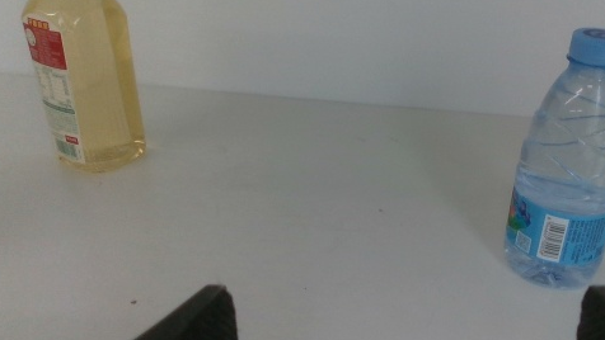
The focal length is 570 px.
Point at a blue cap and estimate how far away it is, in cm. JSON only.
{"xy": [599, 45], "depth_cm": 31.8}
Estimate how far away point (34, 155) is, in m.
0.50
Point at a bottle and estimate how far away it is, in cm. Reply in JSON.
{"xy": [571, 171], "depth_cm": 34.9}
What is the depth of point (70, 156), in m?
0.47
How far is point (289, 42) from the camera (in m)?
0.63
